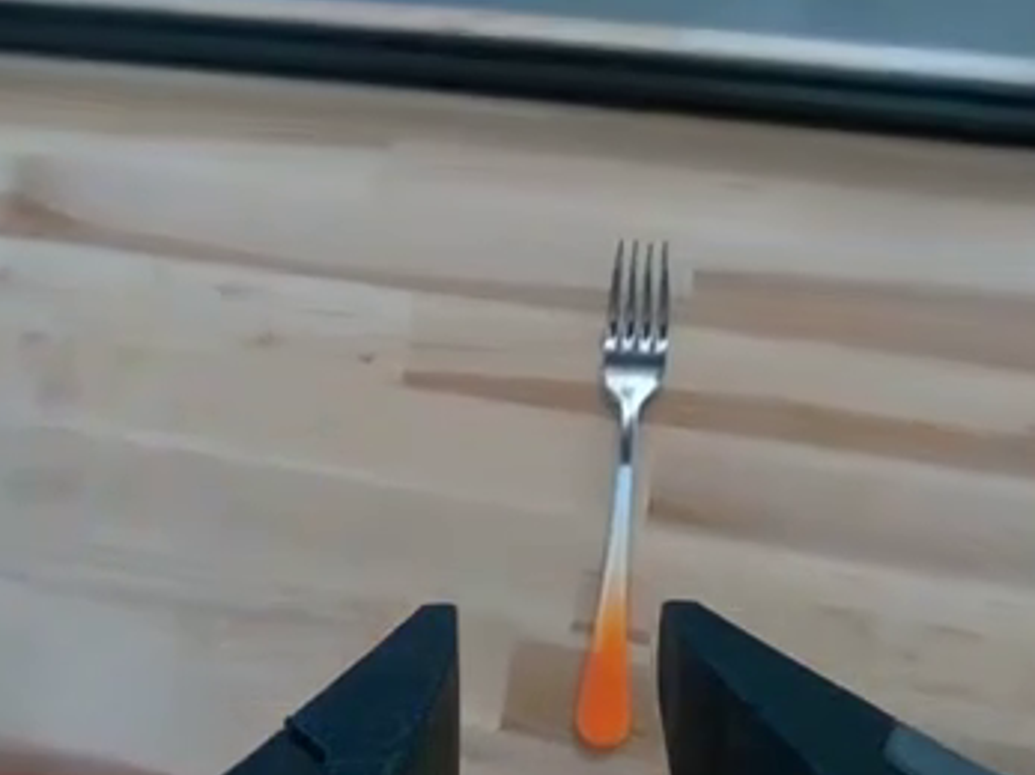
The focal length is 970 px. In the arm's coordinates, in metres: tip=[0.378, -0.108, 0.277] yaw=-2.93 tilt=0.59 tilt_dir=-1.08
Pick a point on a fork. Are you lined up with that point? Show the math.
Fork: at (642, 266)
Where the gripper would land: (632, 668)
Gap right in the image ≈ 0.010 m
Gap up in the image ≈ 0.171 m
Image right, in the arm's axes = (cos(yaw), sin(yaw)) = (cos(-2.93), sin(-2.93)) = (-0.978, -0.210)
Image up, in the arm's axes = (-sin(yaw), cos(yaw)) = (0.210, -0.978)
Move = gap right × image right + gap up × image up = 0.010 × (-0.978, -0.210) + 0.171 × (0.210, -0.978) = (0.026, -0.169) m
New position = tip + move = (0.378, -0.108) + (0.026, -0.169) = (0.404, -0.277) m
Length of the move = √(0.026² + (-0.169)²) = 0.171 m
Lined up (within 0.02 m)? 0.171 ≥ 0.02, so no
